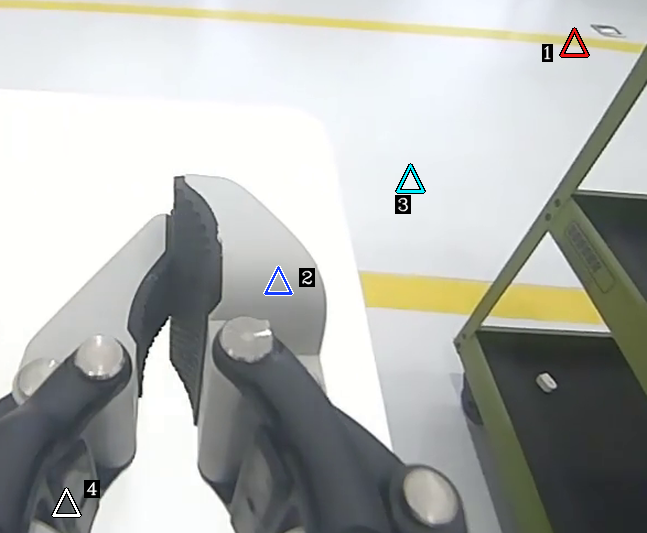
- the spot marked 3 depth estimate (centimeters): 158.6
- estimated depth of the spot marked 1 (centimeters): 248.8
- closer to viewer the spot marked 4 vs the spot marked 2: spot marked 4
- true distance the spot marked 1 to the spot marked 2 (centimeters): 278.8
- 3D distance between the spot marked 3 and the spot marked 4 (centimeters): 156.1
